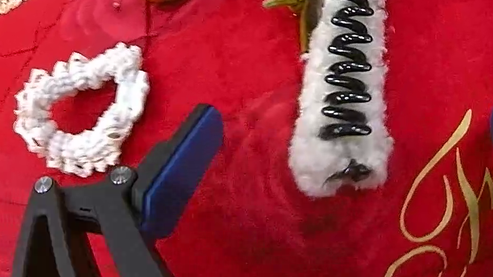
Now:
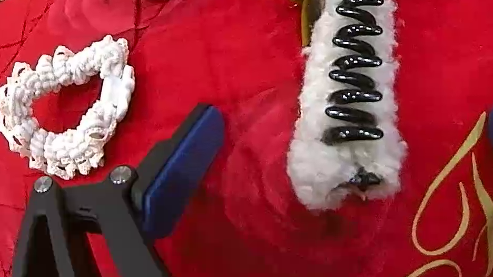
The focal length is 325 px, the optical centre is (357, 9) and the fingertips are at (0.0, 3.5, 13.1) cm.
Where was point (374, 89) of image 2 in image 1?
[364, 91]
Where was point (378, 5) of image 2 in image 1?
[370, 15]
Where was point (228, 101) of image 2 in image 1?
[234, 103]
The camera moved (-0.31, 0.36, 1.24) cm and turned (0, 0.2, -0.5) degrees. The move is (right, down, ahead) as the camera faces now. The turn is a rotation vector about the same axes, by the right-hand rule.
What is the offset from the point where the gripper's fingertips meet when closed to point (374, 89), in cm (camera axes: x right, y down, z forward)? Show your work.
Match in image 1: (364, 91)
Lens distortion: small
With the camera's turn undone = (364, 91) rotated by (0, -0.2, 0.5) degrees = (362, 91)
Disparity in x = 362 - 374 = -12 px
Pixels from centre = 362 - 357 = 5 px
Depth = (focal length · move right - pixels from centre · move ahead) / disparity = (325 · (-0.31) - 5 · 1.24) / (-12) = (-100.75 - 6.2) / (-12) = -106.95 / (-12) = 8.9 cm
Right of the camera = (x - centre x) · depth / focal length = (374 - 357) · 8.9 / 325 = 0.5 cm
Down from the camera = (y - centre y) · depth / focal length = (89 - 9) · 8.9 / 325 = 2.2 cm
From the fingertips = (right, down, depth) - fingertips = (0.5, 2.2, 8.9) - (0.0, 3.5, 13.1) = (0.5, -1.3, -4.2) cm
Between the fingers? no
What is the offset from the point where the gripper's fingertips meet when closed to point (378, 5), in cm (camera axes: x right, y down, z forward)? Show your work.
Match in image 1: (370, 15)
Lens distortion: small
With the camera's turn undone = (370, 15) rotated by (0, -0.2, 0.5) degrees = (369, 15)
Disparity in y = 15 - 5 = 10 px
Pixels from centre = 15 - 9 = 6 px
Depth = (focal length · move down - pixels from centre · move ahead) / disparity = (325 · 0.36 - 6 · 1.24) / 10 = (117 - 7.44) / 10 = 109.56 / 10 = 11.0 cm
Right of the camera = (x - centre x) · depth / focal length = (378 - 357) · 11.0 / 325 = 0.7 cm
Down from the camera = (y - centre y) · depth / focal length = (5 - 9) · 11.0 / 325 = -0.1 cm
From the fingertips = (right, down, depth) - fingertips = (0.7, -0.1, 11.0) - (0.0, 3.5, 13.1) = (0.7, -3.6, -2.1) cm
Between the fingers? no
